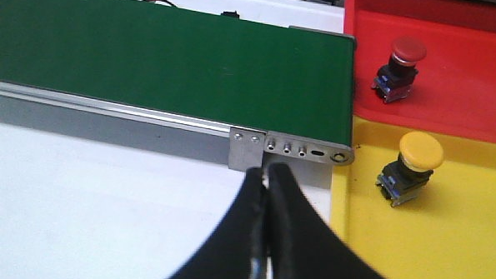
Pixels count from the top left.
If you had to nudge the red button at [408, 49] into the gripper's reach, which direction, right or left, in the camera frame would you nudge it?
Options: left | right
left
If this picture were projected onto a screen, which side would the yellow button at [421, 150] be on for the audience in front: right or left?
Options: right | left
right
